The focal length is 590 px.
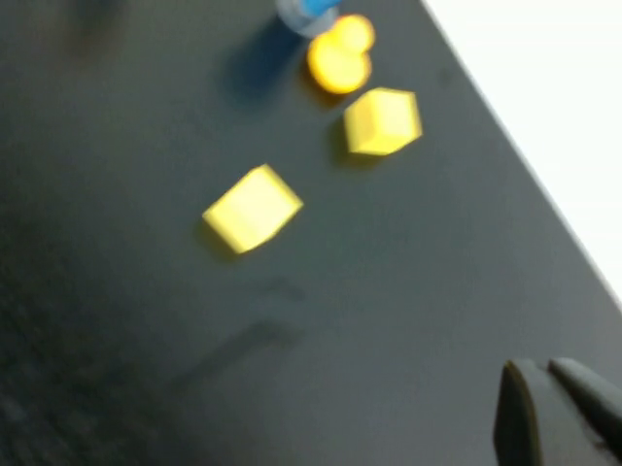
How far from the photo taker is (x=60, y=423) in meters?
0.318

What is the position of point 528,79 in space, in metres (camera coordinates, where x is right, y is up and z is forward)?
(0.216, 0.155, 0.569)

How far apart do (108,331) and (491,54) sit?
1.468 feet

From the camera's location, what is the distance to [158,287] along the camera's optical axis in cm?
37.1

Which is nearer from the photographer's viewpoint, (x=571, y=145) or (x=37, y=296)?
(x=37, y=296)

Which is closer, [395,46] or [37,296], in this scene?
[37,296]

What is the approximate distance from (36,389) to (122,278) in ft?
0.257

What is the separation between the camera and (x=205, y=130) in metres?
0.421

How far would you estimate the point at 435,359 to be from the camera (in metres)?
0.475

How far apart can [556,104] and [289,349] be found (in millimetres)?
360

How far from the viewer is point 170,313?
0.370 m

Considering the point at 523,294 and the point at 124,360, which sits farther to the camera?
the point at 523,294

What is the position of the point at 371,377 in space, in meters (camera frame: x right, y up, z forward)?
(0.051, -0.102, 0.436)

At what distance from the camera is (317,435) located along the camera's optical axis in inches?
15.72

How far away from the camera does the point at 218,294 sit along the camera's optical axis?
0.391 m

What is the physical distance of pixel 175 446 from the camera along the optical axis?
347 millimetres

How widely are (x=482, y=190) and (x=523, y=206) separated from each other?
56mm

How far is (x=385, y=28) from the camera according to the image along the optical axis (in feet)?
1.814

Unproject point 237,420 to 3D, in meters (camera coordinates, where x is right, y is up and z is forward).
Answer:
(-0.041, -0.115, 0.373)

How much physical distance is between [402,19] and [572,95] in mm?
174

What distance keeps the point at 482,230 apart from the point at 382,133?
0.154 m
